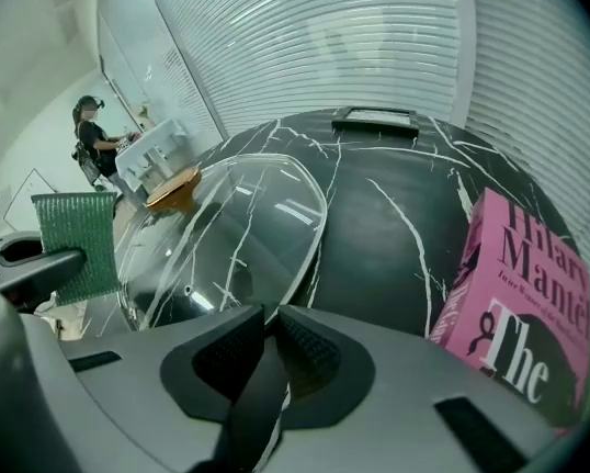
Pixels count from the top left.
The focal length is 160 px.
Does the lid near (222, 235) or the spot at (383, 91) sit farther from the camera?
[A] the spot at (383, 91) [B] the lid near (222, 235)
[A] the spot at (383, 91)
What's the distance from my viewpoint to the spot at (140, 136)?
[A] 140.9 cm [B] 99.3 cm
[B] 99.3 cm
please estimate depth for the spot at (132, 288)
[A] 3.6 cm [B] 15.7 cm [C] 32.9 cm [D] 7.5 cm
[B] 15.7 cm
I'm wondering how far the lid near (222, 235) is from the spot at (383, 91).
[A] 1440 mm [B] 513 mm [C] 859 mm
[B] 513 mm
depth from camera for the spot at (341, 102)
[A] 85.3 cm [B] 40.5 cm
[B] 40.5 cm
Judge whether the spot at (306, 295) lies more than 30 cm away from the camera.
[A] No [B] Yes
[A] No
